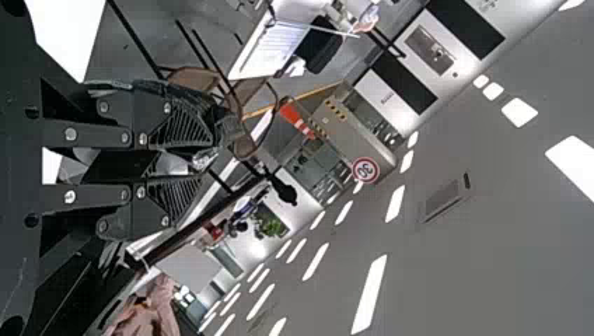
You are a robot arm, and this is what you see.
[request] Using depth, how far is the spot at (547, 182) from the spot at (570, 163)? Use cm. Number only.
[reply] 25
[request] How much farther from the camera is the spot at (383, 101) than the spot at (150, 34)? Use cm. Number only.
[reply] 610
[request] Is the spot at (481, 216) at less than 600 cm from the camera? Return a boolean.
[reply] True
